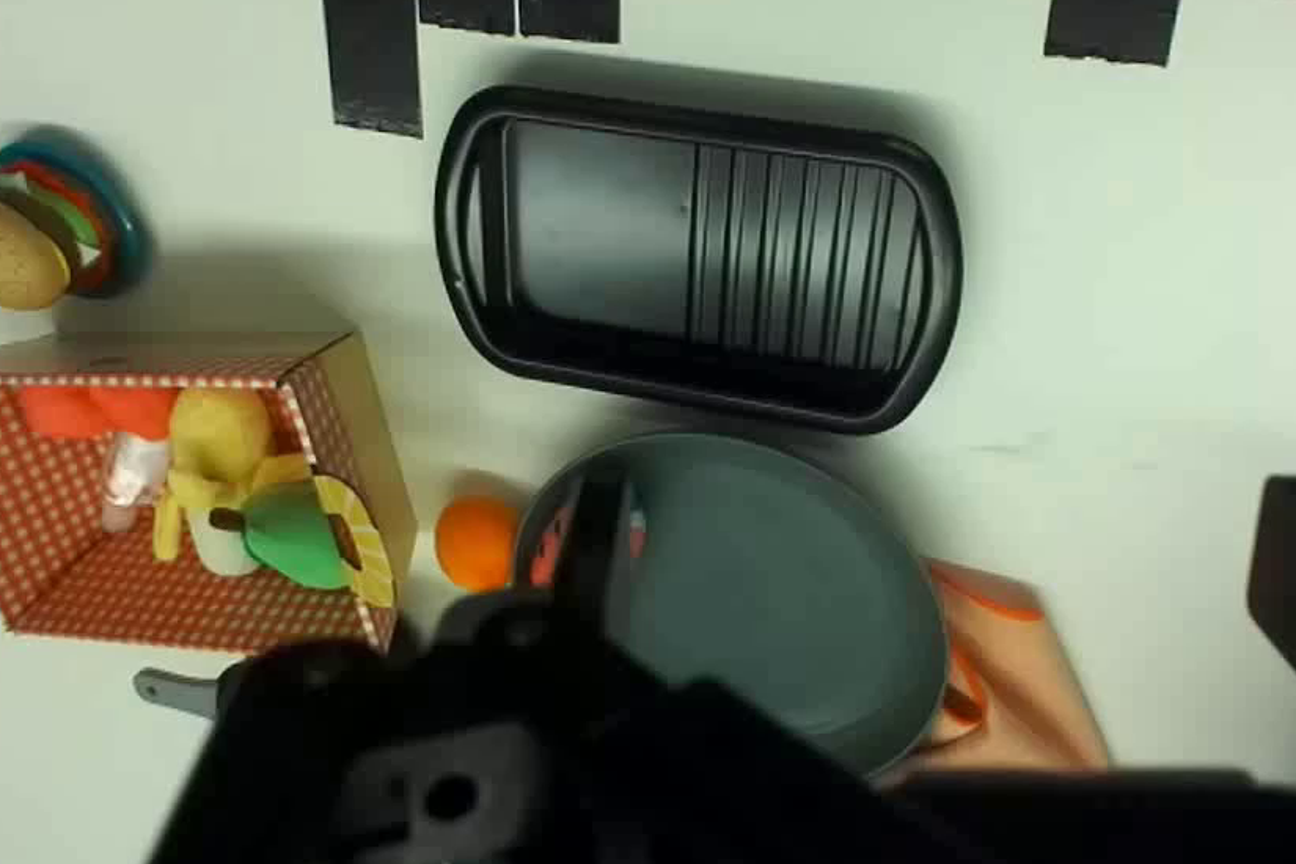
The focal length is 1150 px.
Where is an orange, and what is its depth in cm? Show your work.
Position in the image: (475, 541)
Opposite edges: (434, 543), (514, 543)
Apparent span = 514 - 434 = 80 px
Physical span ≈ 4.7 cm
Depth = focal length * physical span / apparent span = 1150 * 4.7 / 80 = 67.6 cm
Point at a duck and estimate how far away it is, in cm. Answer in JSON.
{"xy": [217, 437], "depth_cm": 64.1}
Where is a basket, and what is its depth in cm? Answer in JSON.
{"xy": [266, 611], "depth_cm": 69.7}
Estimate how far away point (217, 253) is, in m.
0.654
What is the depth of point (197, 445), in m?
0.640
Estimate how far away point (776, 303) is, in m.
0.575
